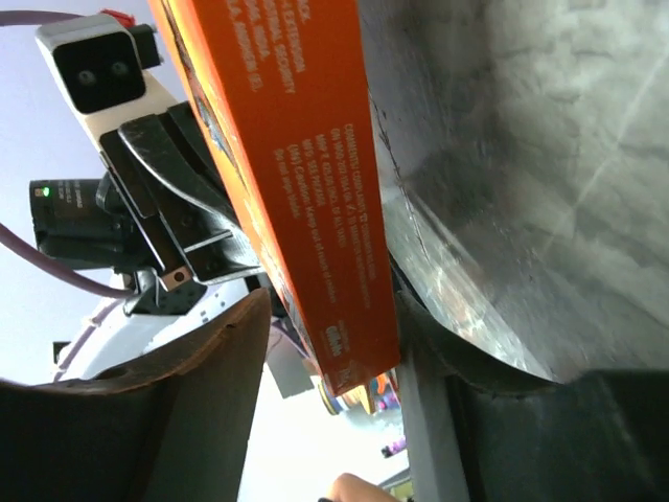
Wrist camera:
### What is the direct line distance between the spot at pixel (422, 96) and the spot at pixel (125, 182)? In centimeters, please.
around 19.0 centimeters

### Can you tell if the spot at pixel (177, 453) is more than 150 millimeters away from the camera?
no

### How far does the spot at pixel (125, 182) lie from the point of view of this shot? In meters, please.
around 0.226 meters

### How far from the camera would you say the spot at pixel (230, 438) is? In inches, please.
around 3.9 inches

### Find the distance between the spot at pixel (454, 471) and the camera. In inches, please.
around 2.6 inches

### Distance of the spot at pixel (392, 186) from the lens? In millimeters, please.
around 193 millimeters

